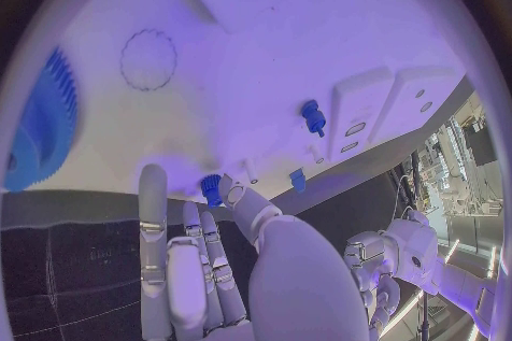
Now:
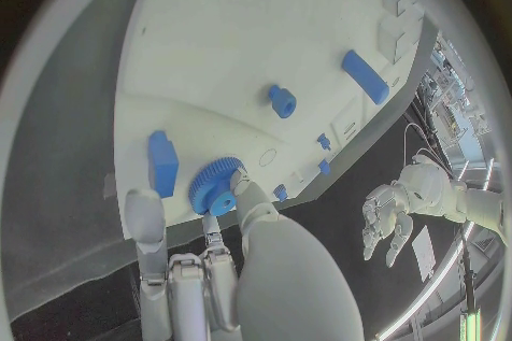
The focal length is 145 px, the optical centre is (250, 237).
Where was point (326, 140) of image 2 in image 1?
[319, 114]
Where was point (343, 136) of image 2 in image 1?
[341, 141]
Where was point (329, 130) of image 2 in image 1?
[328, 105]
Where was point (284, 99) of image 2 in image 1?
moved
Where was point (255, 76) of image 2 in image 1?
moved
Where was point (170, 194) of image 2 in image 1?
moved
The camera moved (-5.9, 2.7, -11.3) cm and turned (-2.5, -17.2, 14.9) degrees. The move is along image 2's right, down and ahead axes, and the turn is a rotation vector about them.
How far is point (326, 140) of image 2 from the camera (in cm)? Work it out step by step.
Match in image 1: (319, 114)
Lens distortion: too large to triangulate
Depth by eye ~ 17.7 cm
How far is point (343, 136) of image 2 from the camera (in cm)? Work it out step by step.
Match in image 1: (341, 141)
Lens distortion: too large to triangulate
Depth by eye ~ 21.0 cm
